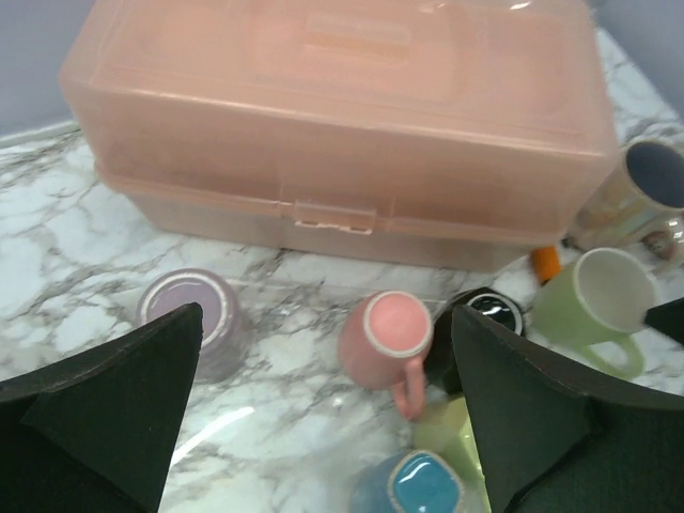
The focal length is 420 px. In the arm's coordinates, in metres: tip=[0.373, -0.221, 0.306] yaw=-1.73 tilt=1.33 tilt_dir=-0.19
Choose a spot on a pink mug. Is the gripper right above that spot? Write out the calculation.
Pink mug: pixel (390, 331)
Spot straight below the gripper: (309, 411)
Offset right in the image ≈ 0.062 m
Offset up in the image ≈ 0.049 m
Image right, in the arm's axes = (cos(yaw), sin(yaw)) = (cos(-1.73), sin(-1.73)) = (-0.159, -0.987)
Image up, in the arm's axes = (-sin(yaw), cos(yaw)) = (0.987, -0.159)
Move = offset right × image right + offset up × image up = 0.062 × (-0.159, -0.987) + 0.049 × (0.987, -0.159) = (0.039, -0.069) m
Target = tip + move = (0.373, -0.221) + (0.039, -0.069) = (0.412, -0.290) m
Length of the move = √(0.039² + (-0.069)²) = 0.079 m
Lined up (within 0.02 m)? 0.079 ≥ 0.02, so no
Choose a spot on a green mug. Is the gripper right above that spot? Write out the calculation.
Green mug: pixel (599, 299)
Spot straight below the gripper: (309, 411)
Offset right in the image ≈ 0.292 m
Offset up in the image ≈ 0.104 m
Image right, in the arm's axes = (cos(yaw), sin(yaw)) = (cos(-1.73), sin(-1.73)) = (-0.159, -0.987)
Image up, in the arm's axes = (-sin(yaw), cos(yaw)) = (0.987, -0.159)
Move = offset right × image right + offset up × image up = 0.292 × (-0.159, -0.987) + 0.104 × (0.987, -0.159) = (0.056, -0.305) m
Target = tip + move = (0.373, -0.221) + (0.056, -0.305) = (0.429, -0.526) m
Length of the move = √(0.056² + (-0.305)²) = 0.310 m
Lined up (within 0.02 m)? 0.310 ≥ 0.02, so no
